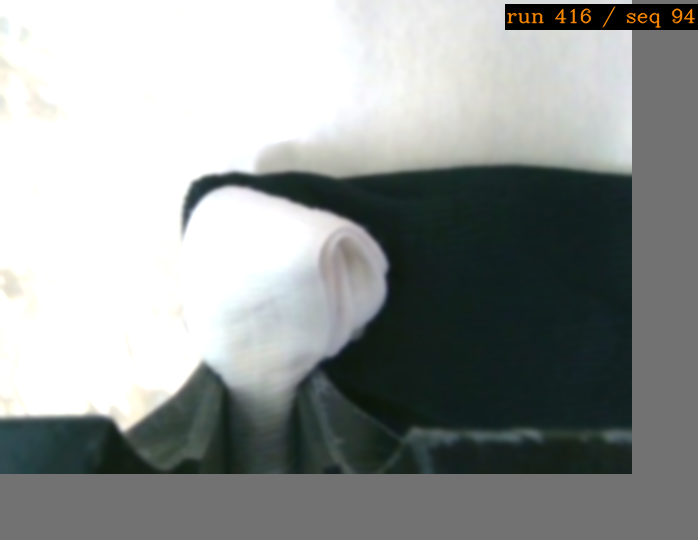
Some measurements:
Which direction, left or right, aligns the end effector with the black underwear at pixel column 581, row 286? Pretty sure it's right.
